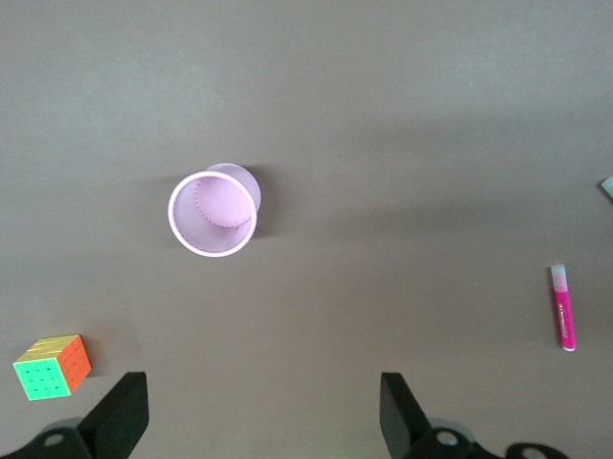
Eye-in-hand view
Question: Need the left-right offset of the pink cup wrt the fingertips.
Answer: Left 8.2 cm

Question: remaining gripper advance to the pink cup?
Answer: Around 33.8 cm

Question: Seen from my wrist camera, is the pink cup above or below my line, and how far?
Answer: Up 8.9 cm

